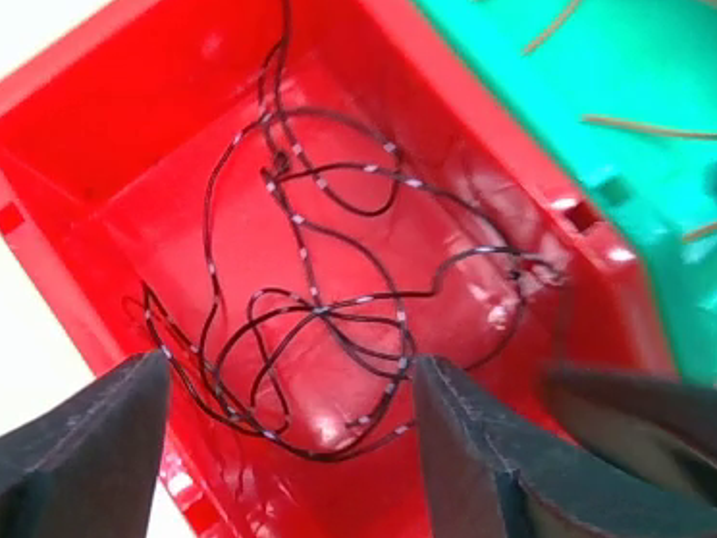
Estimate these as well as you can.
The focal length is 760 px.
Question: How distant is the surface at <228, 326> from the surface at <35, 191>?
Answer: 78 millimetres

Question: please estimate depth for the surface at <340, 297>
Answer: 255 millimetres

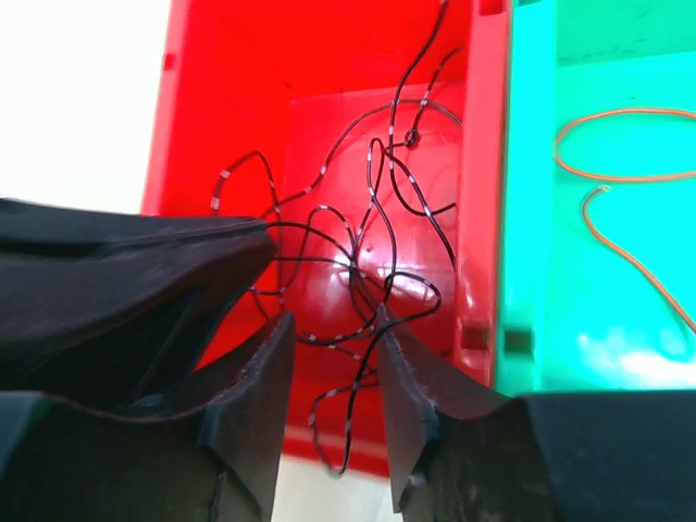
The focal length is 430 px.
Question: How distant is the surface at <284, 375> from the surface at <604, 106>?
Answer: 158 millimetres

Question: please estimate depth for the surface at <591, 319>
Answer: 159 millimetres

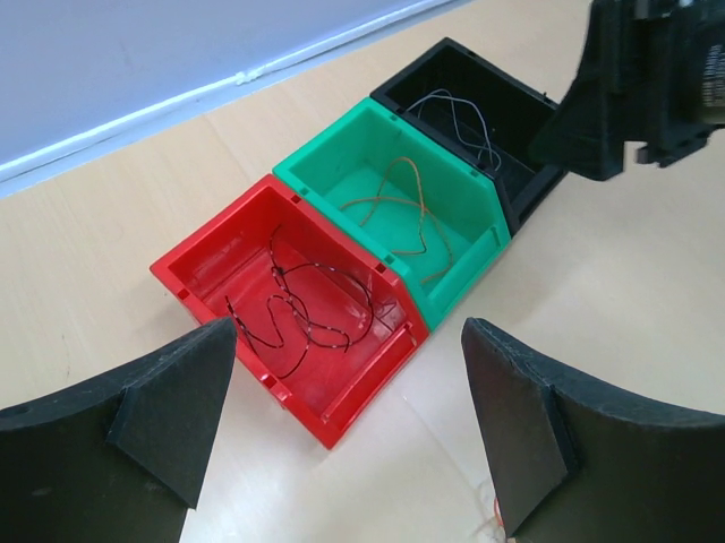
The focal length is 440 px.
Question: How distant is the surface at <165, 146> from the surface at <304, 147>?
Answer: 179 millimetres

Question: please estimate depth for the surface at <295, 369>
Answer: 361 millimetres

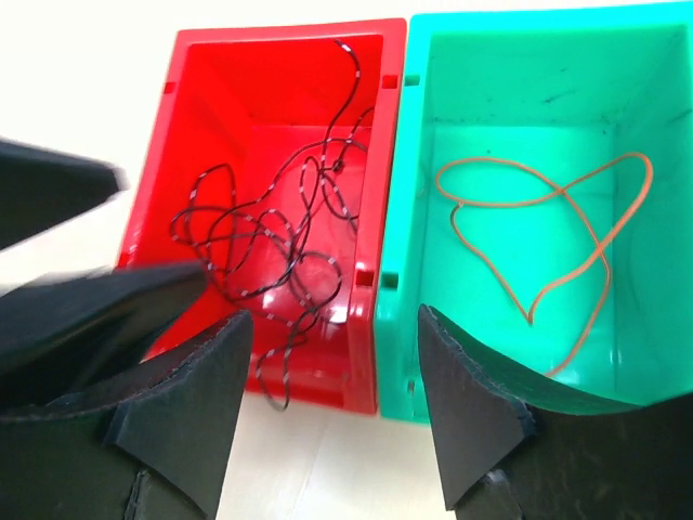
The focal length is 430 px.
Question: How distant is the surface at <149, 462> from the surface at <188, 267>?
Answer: 73 millimetres

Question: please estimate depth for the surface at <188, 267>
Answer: 135 millimetres

